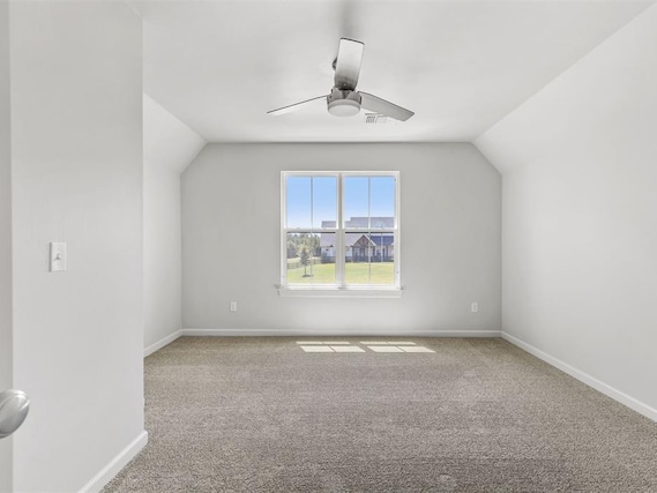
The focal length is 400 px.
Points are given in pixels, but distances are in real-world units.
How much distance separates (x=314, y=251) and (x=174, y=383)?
2449mm

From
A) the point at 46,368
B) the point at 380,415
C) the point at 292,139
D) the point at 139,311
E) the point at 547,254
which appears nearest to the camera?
the point at 46,368

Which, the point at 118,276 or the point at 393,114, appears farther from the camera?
the point at 393,114

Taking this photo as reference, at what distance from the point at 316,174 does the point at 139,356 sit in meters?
3.47

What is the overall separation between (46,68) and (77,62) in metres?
0.20

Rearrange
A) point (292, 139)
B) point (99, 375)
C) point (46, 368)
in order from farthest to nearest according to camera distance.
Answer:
1. point (292, 139)
2. point (99, 375)
3. point (46, 368)

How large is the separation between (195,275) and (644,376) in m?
4.61

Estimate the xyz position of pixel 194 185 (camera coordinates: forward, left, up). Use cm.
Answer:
(518, 172, 79)

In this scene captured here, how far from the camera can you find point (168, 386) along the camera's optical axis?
338cm

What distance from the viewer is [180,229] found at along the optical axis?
518 centimetres

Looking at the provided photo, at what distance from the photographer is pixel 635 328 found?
2.88 metres

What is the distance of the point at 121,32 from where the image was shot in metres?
2.13

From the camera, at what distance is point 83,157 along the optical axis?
1.83 meters

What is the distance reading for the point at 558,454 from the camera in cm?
228

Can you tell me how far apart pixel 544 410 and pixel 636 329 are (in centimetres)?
87

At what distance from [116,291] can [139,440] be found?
0.89 metres

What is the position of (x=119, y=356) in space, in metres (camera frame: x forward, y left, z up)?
(2.10, 1.09, -0.57)

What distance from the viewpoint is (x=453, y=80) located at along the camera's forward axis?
10.5 feet

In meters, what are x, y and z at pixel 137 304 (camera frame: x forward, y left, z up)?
(2.29, 1.08, -0.33)

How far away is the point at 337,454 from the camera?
2.28 meters

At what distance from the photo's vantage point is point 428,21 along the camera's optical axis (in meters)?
2.36

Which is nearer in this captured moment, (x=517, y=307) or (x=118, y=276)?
(x=118, y=276)

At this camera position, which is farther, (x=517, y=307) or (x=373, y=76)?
(x=517, y=307)
